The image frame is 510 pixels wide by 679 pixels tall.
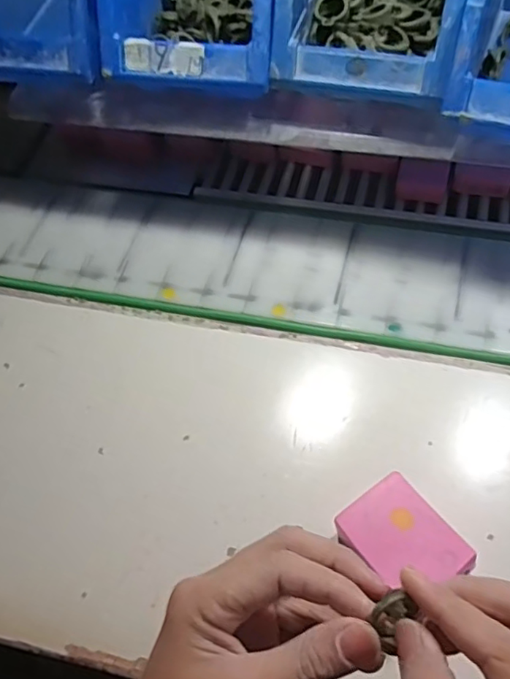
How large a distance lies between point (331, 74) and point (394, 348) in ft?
0.66

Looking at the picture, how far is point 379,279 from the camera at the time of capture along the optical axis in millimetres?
465

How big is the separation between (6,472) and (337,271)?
0.981 feet

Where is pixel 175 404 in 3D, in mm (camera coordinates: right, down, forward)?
(-60, 50, 437)

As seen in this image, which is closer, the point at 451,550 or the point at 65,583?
the point at 451,550

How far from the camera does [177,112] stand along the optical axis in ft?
1.48

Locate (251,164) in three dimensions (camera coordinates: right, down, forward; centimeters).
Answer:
(-0.2, -16.8, 56.4)

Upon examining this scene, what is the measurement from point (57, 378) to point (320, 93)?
0.30 meters

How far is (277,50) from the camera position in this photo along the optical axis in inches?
15.69

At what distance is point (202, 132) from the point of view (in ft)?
1.45

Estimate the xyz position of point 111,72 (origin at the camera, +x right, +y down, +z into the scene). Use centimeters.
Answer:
(-10.0, -18.8, 42.7)

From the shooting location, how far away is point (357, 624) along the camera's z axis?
0.695ft

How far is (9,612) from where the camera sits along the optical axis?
1.232 feet

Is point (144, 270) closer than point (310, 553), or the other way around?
point (310, 553)

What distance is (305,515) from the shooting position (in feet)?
1.25

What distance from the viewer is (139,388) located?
1.475ft

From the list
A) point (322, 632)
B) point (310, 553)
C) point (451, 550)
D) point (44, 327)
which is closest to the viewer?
point (322, 632)

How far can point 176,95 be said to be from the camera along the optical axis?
17.75 inches

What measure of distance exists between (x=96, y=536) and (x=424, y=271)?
324 mm

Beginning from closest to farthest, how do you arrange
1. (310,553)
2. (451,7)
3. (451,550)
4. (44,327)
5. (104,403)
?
(310,553)
(451,550)
(451,7)
(104,403)
(44,327)

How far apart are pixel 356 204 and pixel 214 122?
0.15 metres

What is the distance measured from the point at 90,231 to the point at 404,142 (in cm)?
28.9
